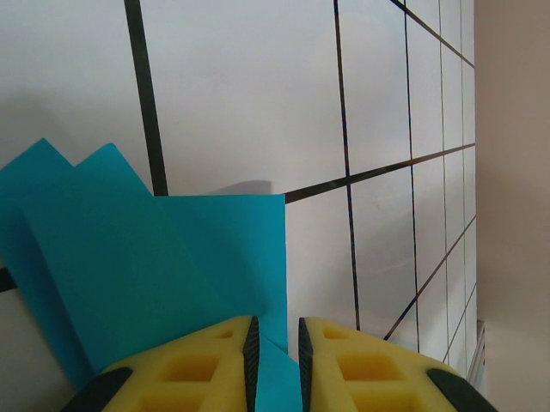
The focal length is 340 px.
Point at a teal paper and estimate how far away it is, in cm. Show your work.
Pixel: (134, 292)
Endpoints: (63, 301), (173, 227)
Size in the image = √((173 - 63)² + (301 - 227)²) = 133 px
Actual size ≈ 2.7 cm
Depth = focal length × actual size / size in the image = 340 × 2.7 / 133 = 6.9 cm
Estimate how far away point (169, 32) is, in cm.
8.3
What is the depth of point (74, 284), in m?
0.065
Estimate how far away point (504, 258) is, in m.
0.523
